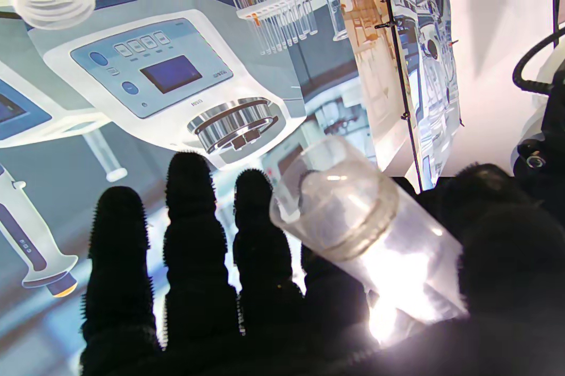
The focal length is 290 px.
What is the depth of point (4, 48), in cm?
44.9
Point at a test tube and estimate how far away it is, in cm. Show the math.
Pixel: (116, 171)
Edges: (92, 131), (119, 179)
Apparent span = sqrt((119 - 92)^2 + (179 - 131)^2) = 55 px
Actual span: about 9.8 cm
Depth = focal length * actual span / apparent span = 290 * 9.8 / 55 = 51.7 cm
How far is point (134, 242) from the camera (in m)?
0.098
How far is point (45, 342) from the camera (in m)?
0.455
